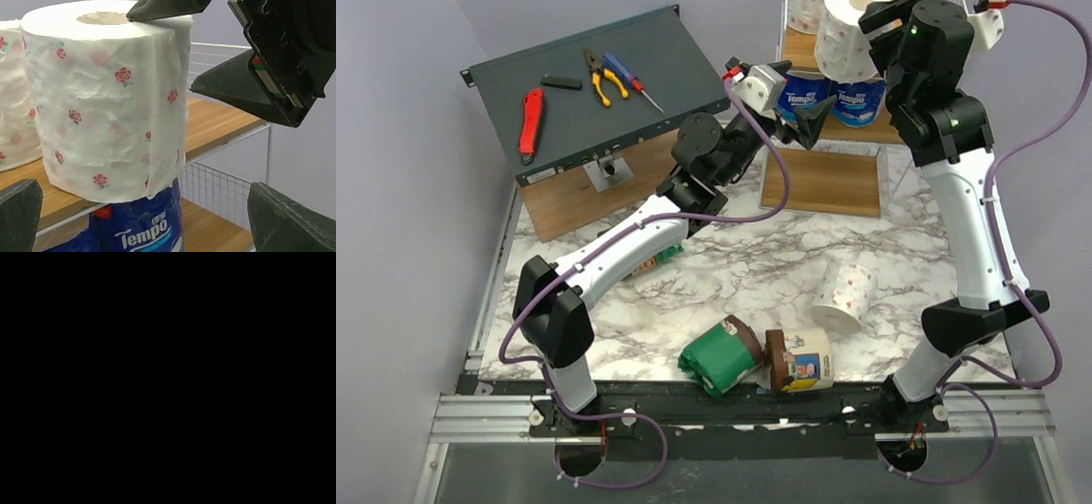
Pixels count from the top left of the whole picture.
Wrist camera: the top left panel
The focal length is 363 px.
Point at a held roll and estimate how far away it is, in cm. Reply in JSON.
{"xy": [102, 105], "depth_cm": 21.1}
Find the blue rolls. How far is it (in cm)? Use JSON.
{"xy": [139, 239], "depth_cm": 36.6}
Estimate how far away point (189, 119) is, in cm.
39.4
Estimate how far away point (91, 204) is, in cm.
26.0
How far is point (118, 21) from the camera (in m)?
0.25
